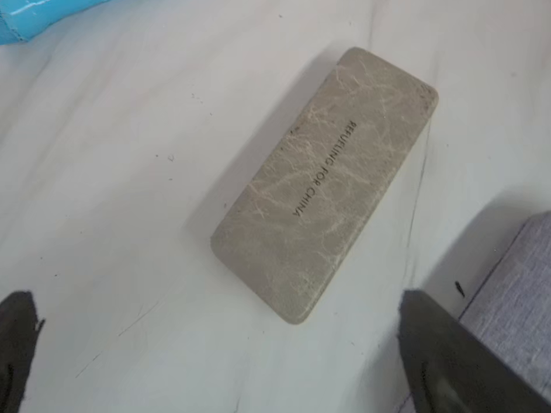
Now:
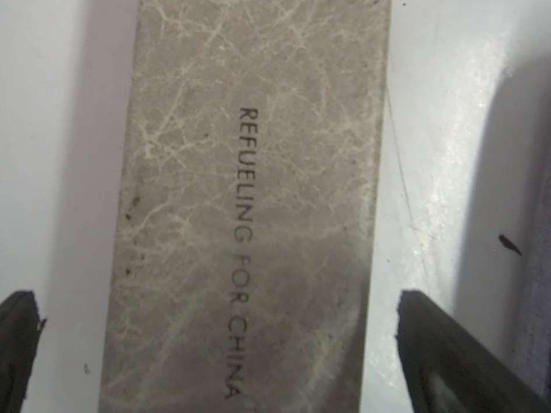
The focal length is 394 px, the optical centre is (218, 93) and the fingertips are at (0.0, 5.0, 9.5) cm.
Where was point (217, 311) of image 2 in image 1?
[305, 181]
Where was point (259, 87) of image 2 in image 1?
[360, 118]
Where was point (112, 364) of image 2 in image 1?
[259, 175]
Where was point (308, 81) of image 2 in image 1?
[380, 126]
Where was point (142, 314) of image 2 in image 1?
[278, 165]
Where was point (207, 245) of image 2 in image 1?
[314, 157]
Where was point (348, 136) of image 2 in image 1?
[388, 152]
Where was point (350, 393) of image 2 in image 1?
[341, 245]
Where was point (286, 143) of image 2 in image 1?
[361, 141]
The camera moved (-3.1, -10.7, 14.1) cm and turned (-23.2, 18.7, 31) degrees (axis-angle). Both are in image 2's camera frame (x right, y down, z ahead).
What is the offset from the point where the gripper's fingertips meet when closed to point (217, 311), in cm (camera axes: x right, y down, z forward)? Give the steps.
In image 1: (305, 181)
Lens distortion: small
Without the rotation = (305, 181) rotated by (23.2, -18.7, -31) degrees = (169, 3)
Shift in y = 3 - 311 = -308 px
Pixels from centre = 3 - 93 = -90 px
Depth = (focal length * move down - pixels from centre * move ahead) / shift = (394 * (-10.7) - (-90) * 14.1) / (-308) = (-4215.8 - (-1269)) / (-308) = -2946.8 / (-308) = 9.6 cm
Right of the camera: about 0.0 cm
Down from the camera: about 5.0 cm
Offset = (right, down, depth) - fingertips = (0.0, 5.0, 9.6) - (0.0, 5.0, 9.5) = (0.0, 0.0, 0.1) cm
Between the fingers? yes
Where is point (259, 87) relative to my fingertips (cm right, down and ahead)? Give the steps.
In image 1: (360, 118)
Lens distortion: small
Without the rotation = (360, 118) rotated by (23.2, -18.7, -31) degrees = (185, -83)
Shift in y = -83 - 87 = -170 px
Pixels from centre = -83 - 93 = -176 px
Depth = (focal length * move down - pixels from centre * move ahead) / shift = (394 * (-10.7) - (-176) * 14.1) / (-170) = (-4215.8 - (-2481.6)) / (-170) = -1734.2 / (-170) = 10.2 cm
Right of the camera = (x - centre x) * depth / focal length = (259 - 218) * 10.2 / 394 = 1.1 cm
Down from the camera = (y - centre y) * depth / focal length = (87 - 93) * 10.2 / 394 = -0.2 cm
Offset = (right, down, depth) - fingertips = (1.1, -0.2, 10.2) - (0.0, 5.0, 9.5) = (1.1, -5.2, 0.7) cm
Between the fingers? no
